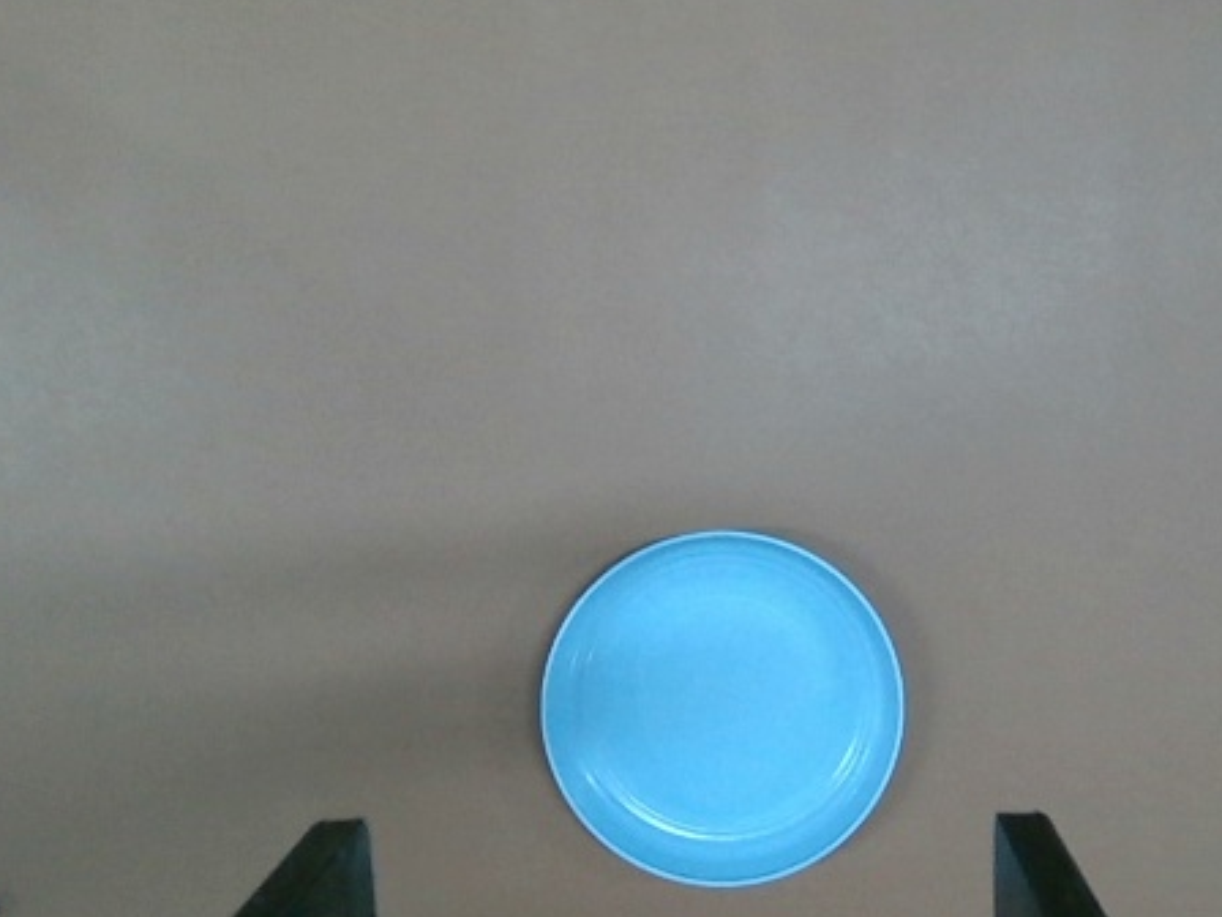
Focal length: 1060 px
Edge to edge, the blue plate spans 19.5 centimetres.
The distance between the camera and the blue plate comes out to 59.1 centimetres.
